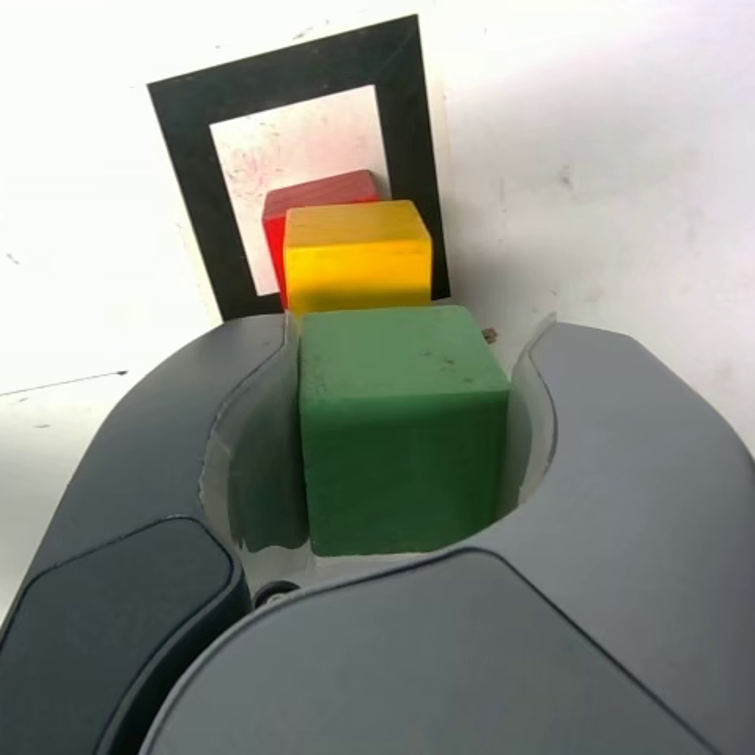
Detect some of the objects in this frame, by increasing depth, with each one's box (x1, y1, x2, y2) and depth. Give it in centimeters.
- yellow cube: [285, 201, 433, 316], 17.0 cm
- red cube: [263, 170, 381, 308], 21.6 cm

